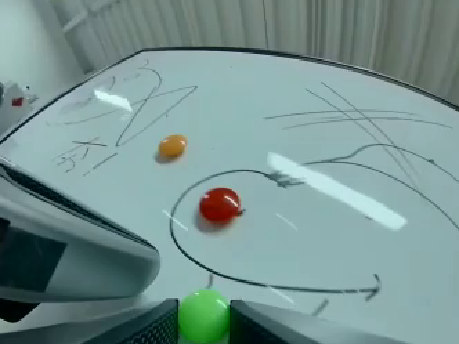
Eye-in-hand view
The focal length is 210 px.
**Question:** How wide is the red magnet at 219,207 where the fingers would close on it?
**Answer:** 2.9 cm

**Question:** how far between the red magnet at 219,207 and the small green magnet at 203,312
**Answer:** 6.7 cm

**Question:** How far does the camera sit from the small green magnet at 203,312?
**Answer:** 10.2 cm

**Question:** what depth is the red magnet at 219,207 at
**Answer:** 13.9 cm

